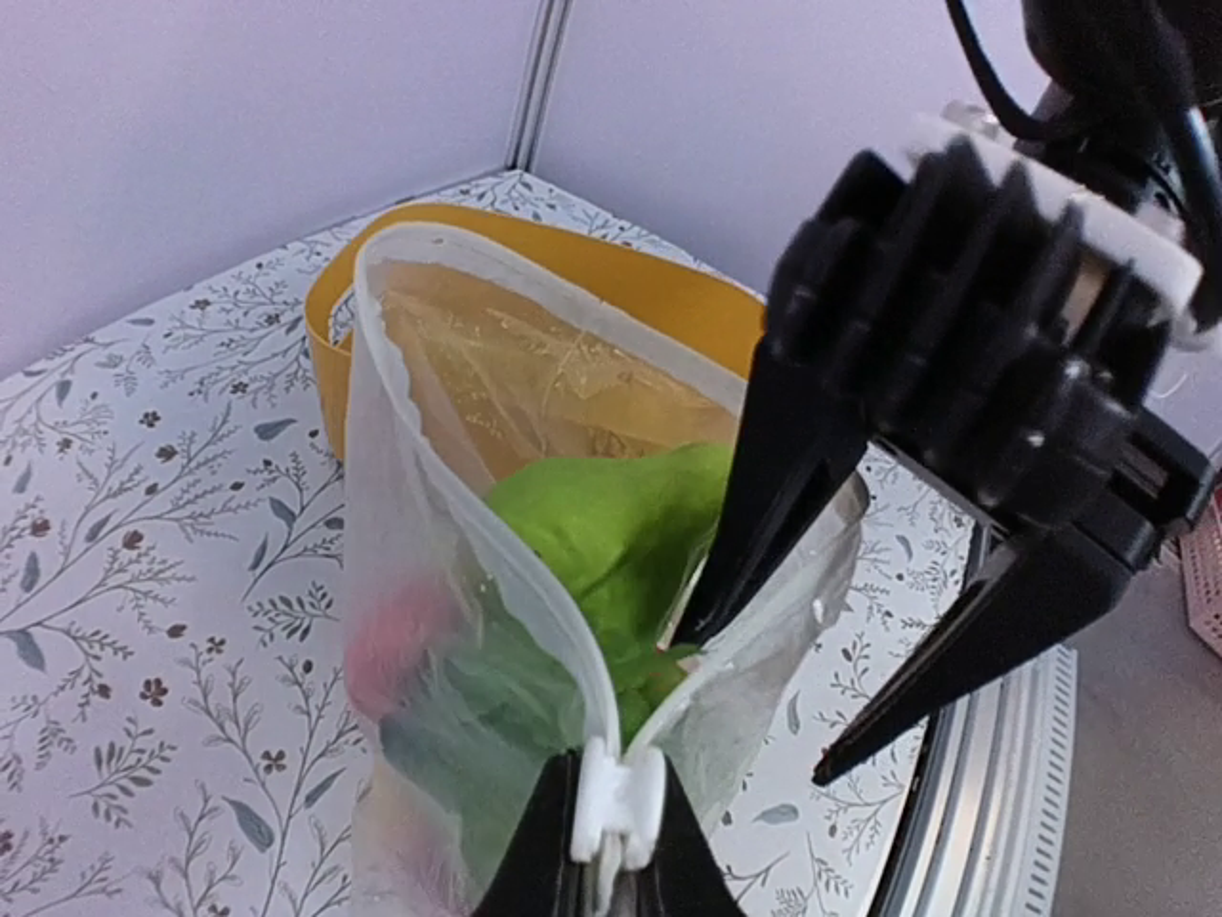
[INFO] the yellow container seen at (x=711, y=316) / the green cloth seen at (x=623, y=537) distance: 37.2 centimetres
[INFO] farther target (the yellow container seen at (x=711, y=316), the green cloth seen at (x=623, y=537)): the yellow container
